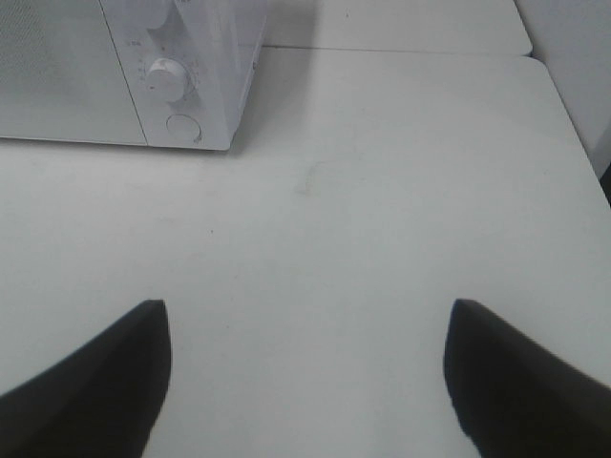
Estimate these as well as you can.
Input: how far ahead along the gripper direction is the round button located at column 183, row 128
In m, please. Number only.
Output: 0.407
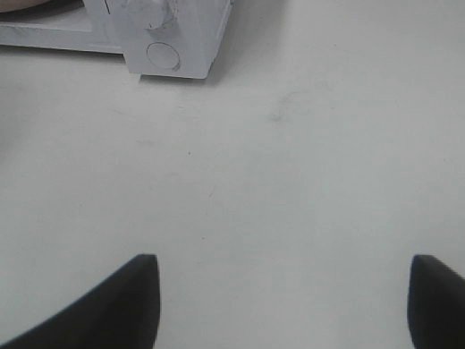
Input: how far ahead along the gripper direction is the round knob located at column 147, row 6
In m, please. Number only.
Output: 0.363
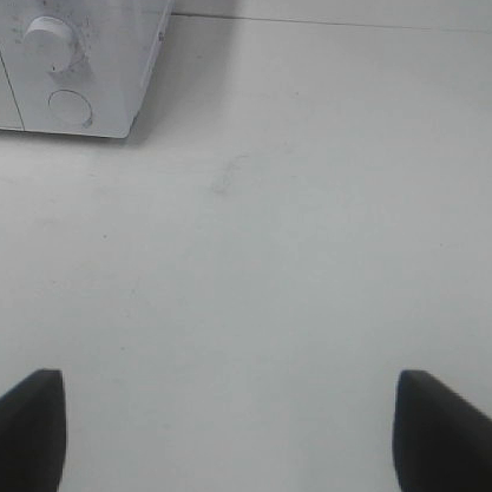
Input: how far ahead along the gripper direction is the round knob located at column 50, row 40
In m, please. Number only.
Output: 0.363
